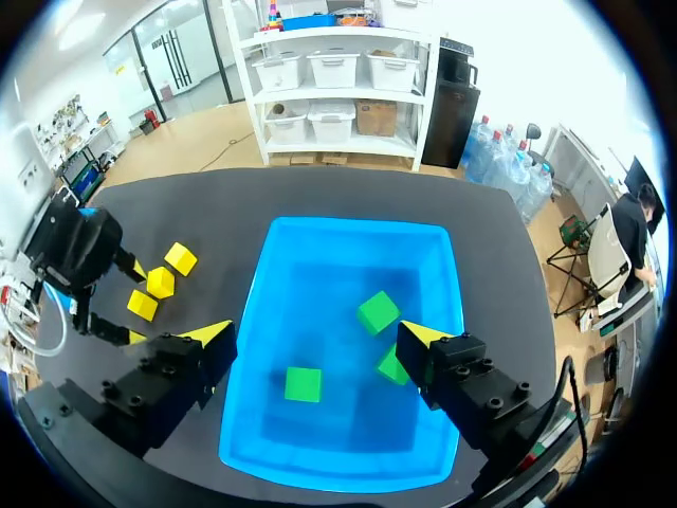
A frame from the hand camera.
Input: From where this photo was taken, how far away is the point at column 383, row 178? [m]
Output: 0.344
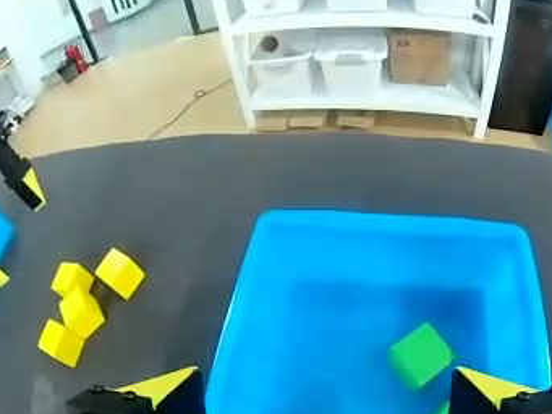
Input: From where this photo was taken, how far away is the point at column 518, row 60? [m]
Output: 1.074
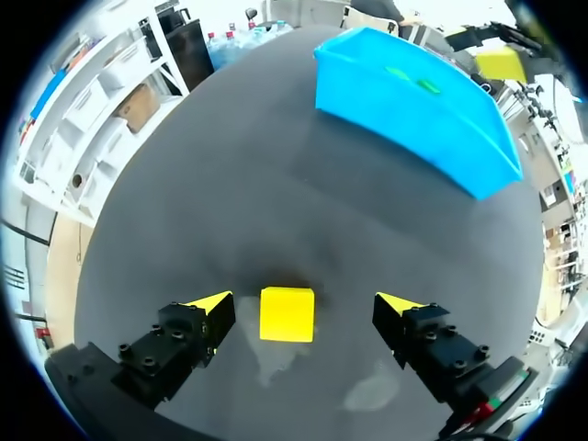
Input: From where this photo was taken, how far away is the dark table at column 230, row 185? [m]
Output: 0.153
